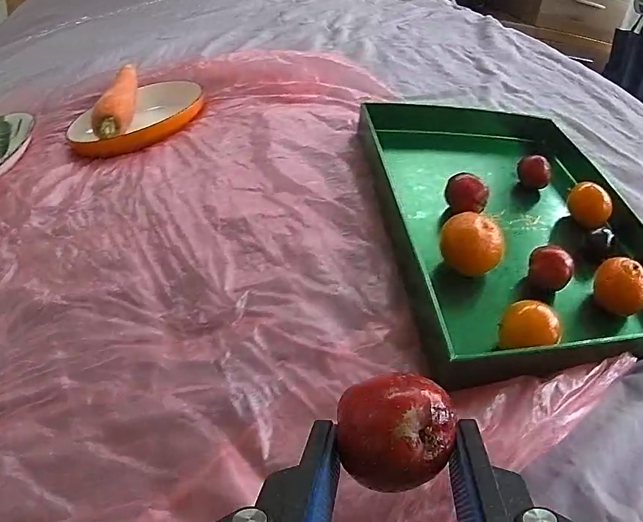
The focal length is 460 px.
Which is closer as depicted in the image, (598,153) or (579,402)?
(579,402)

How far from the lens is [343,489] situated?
19.0cm

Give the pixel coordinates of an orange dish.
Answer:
[145, 122]

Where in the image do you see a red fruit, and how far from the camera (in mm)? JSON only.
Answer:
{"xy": [397, 443], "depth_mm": 96}

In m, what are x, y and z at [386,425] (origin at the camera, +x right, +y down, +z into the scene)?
(0.014, 0.037, 0.098)

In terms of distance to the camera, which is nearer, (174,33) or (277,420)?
(277,420)

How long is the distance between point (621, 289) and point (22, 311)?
43.0 centimetres

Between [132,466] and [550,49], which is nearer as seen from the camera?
[132,466]

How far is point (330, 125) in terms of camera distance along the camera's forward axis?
1.465 feet

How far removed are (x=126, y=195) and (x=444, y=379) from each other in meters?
0.30

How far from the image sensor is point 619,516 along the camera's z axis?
0.542 feet

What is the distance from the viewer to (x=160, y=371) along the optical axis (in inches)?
9.60

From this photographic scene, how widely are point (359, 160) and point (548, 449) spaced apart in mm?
288

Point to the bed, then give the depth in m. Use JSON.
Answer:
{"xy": [256, 4], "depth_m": 0.920}

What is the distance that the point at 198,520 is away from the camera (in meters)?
0.18

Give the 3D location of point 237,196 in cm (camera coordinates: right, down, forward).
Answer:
(-6.6, -5.2, 35.1)

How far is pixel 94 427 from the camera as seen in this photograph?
0.22m

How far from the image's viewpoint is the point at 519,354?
221mm

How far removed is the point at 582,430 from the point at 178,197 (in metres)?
0.33

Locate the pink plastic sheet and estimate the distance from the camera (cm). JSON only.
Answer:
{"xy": [93, 292], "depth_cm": 29.1}

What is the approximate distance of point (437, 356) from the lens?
0.24 metres
